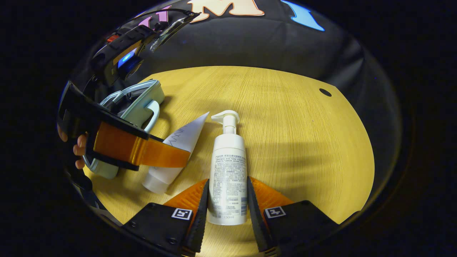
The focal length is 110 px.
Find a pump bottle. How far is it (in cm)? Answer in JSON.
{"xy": [227, 171], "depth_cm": 11.4}
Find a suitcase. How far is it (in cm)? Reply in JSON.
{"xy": [142, 103], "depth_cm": 18.6}
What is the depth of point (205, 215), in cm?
6.9
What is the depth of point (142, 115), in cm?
19.6
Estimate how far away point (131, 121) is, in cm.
16.4
